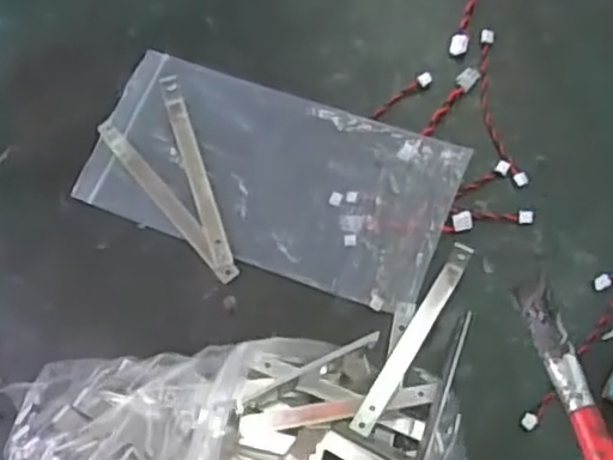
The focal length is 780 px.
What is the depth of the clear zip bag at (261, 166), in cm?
64.6
